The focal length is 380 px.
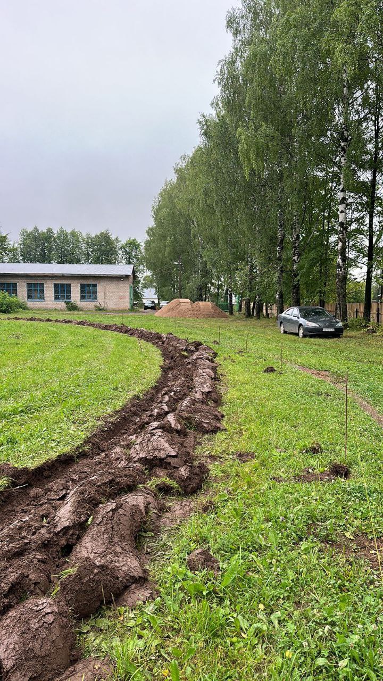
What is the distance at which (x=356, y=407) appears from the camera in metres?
5.44

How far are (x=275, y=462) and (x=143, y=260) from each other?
147ft

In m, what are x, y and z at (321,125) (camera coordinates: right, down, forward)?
(5.60, -9.27, 16.20)

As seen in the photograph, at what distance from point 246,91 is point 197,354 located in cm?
1647

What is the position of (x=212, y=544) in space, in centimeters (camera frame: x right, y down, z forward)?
(13, 130, 240)

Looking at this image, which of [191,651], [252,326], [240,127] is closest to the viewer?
[191,651]

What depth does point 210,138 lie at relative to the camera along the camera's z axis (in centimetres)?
2206

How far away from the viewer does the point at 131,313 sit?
107ft

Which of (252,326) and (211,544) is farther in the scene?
(252,326)

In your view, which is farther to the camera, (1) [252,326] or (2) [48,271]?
(2) [48,271]

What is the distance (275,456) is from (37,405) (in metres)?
3.25

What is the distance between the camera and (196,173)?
25.4 metres

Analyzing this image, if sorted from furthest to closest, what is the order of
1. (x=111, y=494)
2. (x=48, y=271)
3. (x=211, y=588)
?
(x=48, y=271) > (x=111, y=494) > (x=211, y=588)

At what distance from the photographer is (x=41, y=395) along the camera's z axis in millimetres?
5484

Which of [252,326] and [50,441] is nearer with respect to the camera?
[50,441]

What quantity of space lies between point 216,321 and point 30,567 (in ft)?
77.9

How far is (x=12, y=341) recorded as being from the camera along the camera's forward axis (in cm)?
1082

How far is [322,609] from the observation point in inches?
74.3

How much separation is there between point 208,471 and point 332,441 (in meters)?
1.46

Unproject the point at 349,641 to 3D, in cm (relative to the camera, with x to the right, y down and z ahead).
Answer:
(71, 136, 169)

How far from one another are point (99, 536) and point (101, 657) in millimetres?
692

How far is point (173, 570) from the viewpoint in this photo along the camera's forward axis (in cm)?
221

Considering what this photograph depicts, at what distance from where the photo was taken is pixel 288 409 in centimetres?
506
